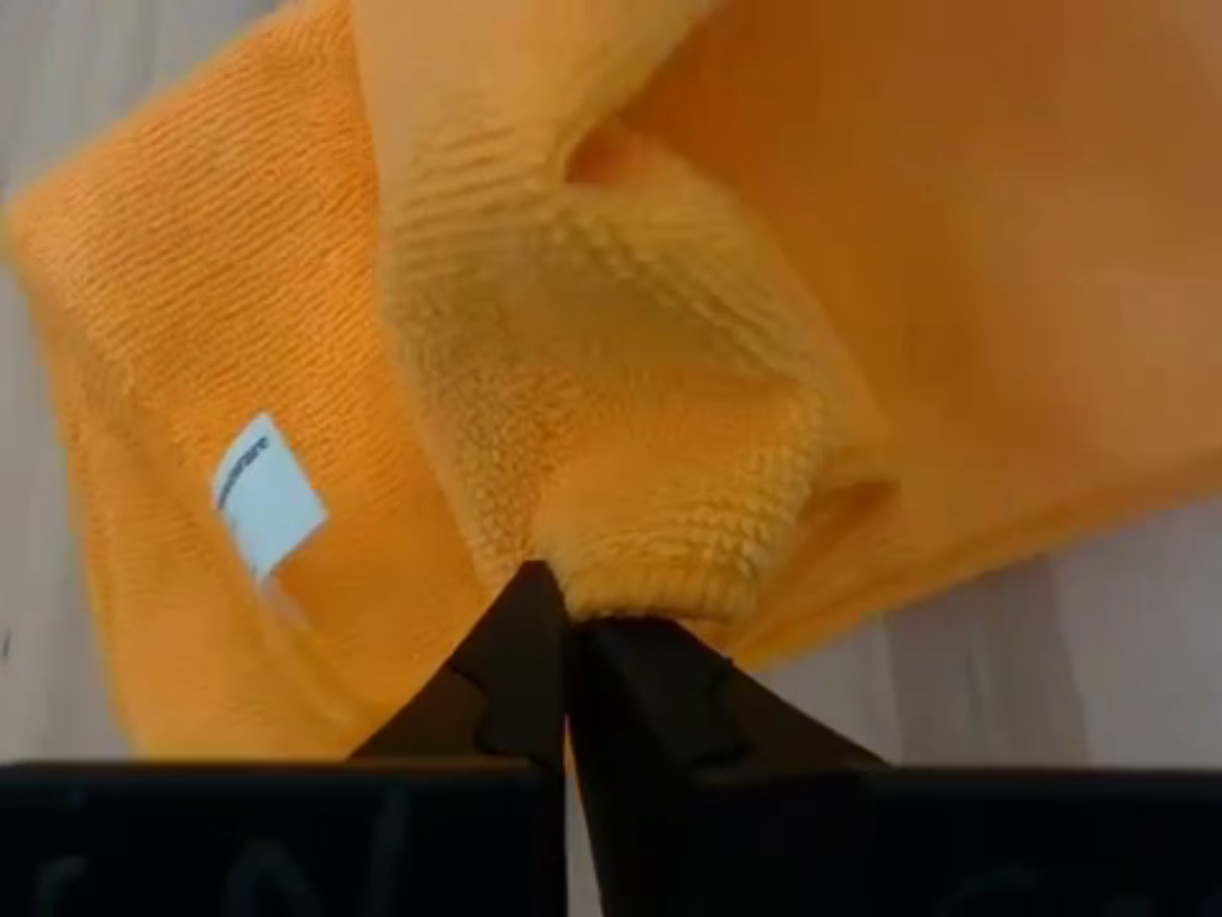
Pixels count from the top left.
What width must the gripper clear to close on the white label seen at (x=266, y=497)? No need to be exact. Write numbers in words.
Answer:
Fifteen millimetres
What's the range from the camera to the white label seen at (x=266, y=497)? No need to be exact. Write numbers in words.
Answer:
One hundred thirty-four millimetres
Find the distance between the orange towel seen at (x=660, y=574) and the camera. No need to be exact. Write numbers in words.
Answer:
Eighty-seven millimetres
